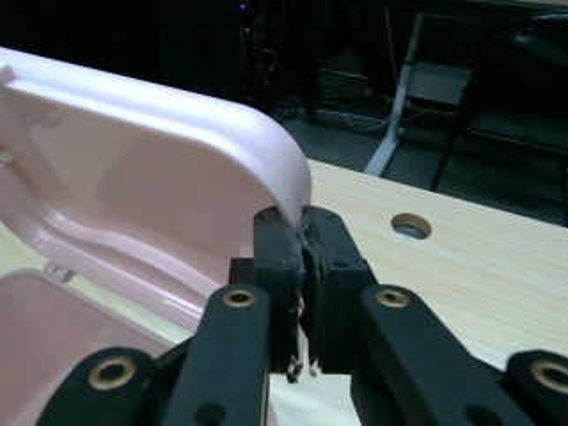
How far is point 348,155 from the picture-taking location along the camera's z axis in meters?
1.760

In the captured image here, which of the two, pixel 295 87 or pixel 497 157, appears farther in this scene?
pixel 295 87

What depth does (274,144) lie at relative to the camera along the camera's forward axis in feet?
0.308

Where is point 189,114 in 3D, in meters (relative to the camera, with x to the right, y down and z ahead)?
(-0.023, -0.024, 0.092)

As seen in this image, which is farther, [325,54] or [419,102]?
[325,54]

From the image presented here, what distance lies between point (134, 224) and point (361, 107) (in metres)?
2.026

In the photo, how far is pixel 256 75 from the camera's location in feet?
6.190

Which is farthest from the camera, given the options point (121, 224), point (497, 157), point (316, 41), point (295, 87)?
point (295, 87)

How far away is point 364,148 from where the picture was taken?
5.920 ft

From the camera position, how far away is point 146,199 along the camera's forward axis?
0.611 ft

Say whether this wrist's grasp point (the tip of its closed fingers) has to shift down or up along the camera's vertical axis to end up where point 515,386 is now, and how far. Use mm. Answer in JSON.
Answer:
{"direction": "down", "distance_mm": 18}

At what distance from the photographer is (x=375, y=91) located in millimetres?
2137

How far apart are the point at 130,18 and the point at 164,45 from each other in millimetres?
164

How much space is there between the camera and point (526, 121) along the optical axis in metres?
1.155

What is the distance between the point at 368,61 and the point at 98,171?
7.018 ft

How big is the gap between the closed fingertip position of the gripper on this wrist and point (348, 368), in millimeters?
44

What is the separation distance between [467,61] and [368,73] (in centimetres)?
68.0

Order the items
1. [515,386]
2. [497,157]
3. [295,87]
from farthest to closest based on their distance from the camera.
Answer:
[295,87] > [497,157] > [515,386]

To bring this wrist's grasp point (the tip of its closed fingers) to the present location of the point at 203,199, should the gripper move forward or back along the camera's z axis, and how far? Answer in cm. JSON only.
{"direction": "forward", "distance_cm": 5.1}

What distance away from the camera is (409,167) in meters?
1.698

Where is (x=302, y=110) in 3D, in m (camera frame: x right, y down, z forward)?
(0.096, -0.543, 2.062)

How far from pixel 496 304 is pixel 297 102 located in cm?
181.5

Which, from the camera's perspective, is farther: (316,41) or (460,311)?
(316,41)

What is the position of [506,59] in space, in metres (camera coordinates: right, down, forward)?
(0.609, -0.422, 1.091)

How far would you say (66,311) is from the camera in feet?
0.892

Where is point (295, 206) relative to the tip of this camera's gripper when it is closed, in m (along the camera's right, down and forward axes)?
(0.001, -0.008, -0.015)

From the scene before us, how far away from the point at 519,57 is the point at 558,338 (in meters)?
0.953
